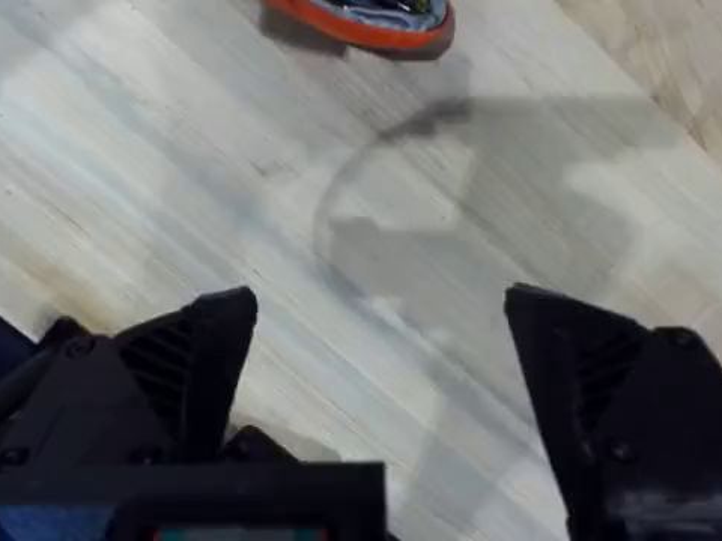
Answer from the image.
I need to know which is nearer the camera, the spot at (718,48) or the spot at (155,139).
a: the spot at (155,139) b: the spot at (718,48)
b
Tell me the distance between the camera and the spot at (599,245).
a: 23.8 cm b: 38.1 cm
b
Give me the difference in range between the spot at (703,271) and the spot at (677,460), the first being farther.
a: 39.4 cm b: 28.0 cm
b
From the camera, how far is the spot at (447,417)?
a: 22.8 cm b: 12.0 cm c: 43.3 cm
c
what depth is the spot at (578,256) at
a: 76.5 cm b: 38.5 cm
b
